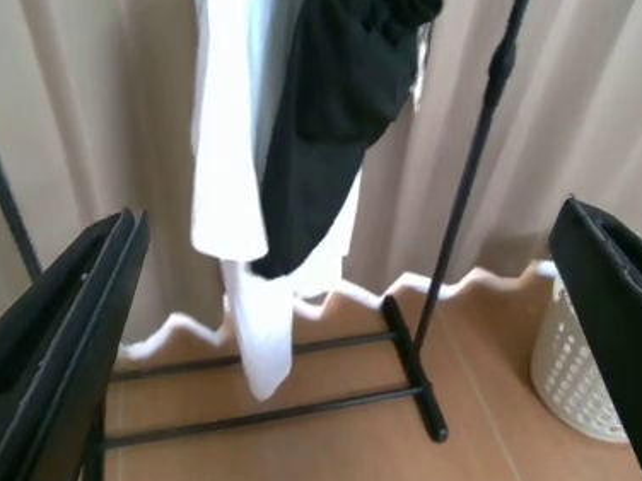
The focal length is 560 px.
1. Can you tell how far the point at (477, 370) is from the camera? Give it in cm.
137 centimeters
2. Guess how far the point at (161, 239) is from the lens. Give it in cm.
119 centimeters
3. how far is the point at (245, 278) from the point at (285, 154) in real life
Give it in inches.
9 inches
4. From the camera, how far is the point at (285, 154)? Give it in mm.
610 millimeters
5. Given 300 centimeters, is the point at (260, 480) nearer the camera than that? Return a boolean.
true
